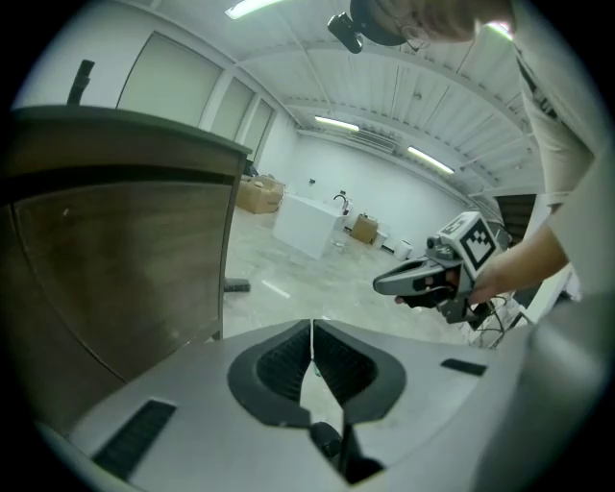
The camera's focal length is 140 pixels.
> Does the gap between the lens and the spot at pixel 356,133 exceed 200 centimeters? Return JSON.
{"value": true}
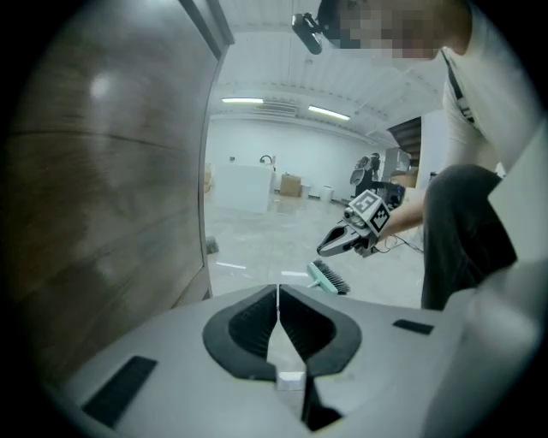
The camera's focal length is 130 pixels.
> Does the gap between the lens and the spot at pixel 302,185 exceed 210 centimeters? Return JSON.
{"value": true}
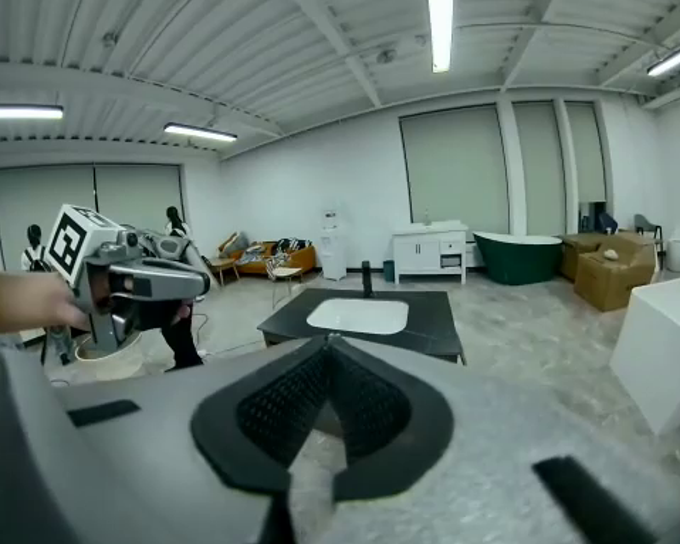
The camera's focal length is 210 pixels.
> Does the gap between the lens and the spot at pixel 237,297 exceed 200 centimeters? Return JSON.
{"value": true}
